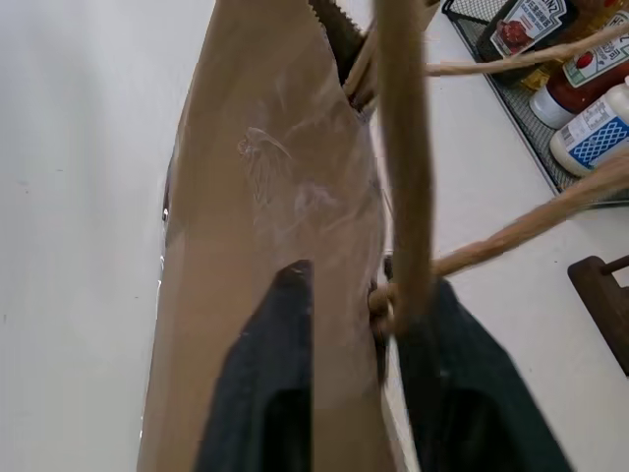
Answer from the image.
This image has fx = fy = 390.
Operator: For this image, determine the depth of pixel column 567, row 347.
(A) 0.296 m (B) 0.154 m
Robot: A
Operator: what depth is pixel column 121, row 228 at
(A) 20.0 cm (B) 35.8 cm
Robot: A
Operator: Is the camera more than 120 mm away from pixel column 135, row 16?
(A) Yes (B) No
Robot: A
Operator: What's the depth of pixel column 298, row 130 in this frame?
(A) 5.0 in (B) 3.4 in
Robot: A
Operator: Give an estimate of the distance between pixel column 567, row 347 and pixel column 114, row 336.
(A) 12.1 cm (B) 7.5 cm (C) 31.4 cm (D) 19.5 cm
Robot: C
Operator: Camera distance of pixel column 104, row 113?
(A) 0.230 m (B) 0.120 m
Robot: A
